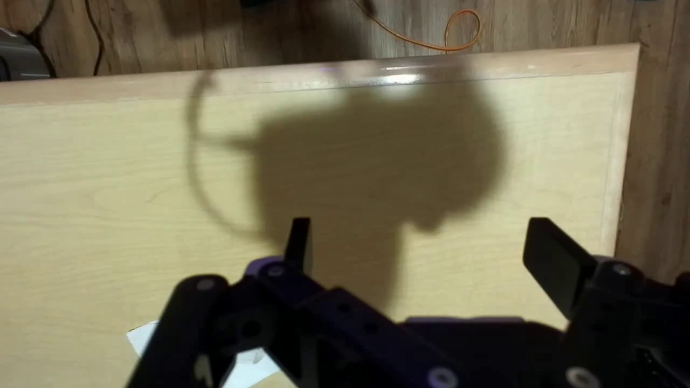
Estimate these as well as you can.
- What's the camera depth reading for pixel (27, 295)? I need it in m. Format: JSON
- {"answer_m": 0.468}
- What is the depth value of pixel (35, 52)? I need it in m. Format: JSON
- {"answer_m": 1.138}
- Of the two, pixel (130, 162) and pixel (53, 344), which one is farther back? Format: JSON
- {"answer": "pixel (53, 344)"}
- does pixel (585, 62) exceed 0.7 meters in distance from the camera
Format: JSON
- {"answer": false}
